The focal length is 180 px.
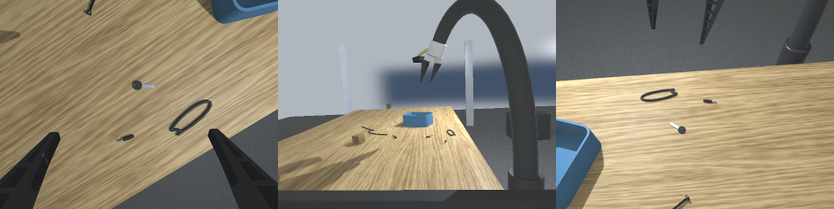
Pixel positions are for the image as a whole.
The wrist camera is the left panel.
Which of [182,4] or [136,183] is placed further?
[136,183]

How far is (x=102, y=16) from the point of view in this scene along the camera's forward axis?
1.163ft

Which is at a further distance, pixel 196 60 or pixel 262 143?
pixel 262 143

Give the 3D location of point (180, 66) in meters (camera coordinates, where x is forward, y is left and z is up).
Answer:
(0.374, -0.085, 0.078)

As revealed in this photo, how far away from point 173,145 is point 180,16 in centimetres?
26.9

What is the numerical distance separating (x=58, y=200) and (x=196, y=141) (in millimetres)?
348

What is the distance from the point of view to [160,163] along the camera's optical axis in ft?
1.343

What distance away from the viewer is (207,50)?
37.0cm

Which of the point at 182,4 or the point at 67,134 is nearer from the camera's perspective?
the point at 182,4

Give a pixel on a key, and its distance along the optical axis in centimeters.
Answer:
[140,85], 37.5 centimeters

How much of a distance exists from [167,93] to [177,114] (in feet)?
0.169

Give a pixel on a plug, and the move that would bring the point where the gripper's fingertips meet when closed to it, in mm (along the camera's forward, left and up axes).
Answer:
(126, 138), offset (291, 25, -57)

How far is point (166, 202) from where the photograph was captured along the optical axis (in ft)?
3.749

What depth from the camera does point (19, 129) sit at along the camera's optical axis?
0.389m

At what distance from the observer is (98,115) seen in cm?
38.8

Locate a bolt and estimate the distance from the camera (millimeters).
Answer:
(90,8), 344 millimeters

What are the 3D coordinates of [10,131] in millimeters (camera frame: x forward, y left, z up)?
(390, 278, -59)

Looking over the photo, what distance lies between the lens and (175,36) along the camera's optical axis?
1.193 ft

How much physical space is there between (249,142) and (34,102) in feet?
3.804

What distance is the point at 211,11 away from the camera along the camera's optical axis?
35.7cm
